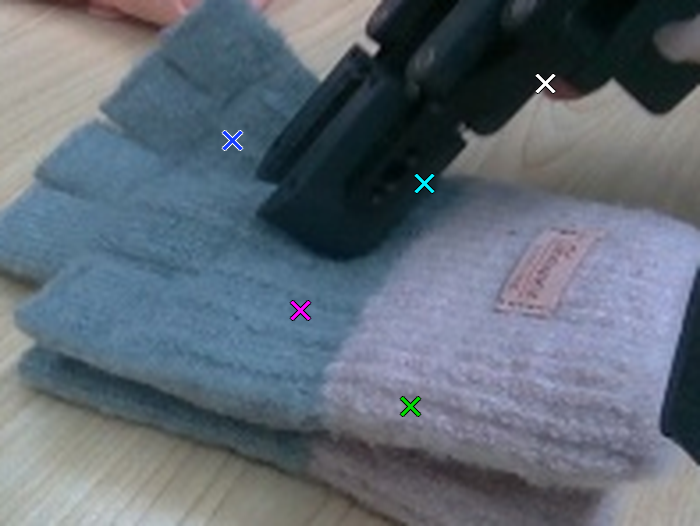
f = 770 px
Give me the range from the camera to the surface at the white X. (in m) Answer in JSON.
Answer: {"answer_m": 0.140}
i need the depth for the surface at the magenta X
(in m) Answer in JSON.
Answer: {"answer_m": 0.154}
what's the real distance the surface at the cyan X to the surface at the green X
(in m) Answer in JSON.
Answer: {"answer_m": 0.050}
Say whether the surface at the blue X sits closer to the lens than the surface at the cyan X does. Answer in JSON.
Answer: {"answer": false}
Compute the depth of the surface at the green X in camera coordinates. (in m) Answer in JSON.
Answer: {"answer_m": 0.133}
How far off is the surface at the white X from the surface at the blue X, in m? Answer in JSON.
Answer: {"answer_m": 0.085}
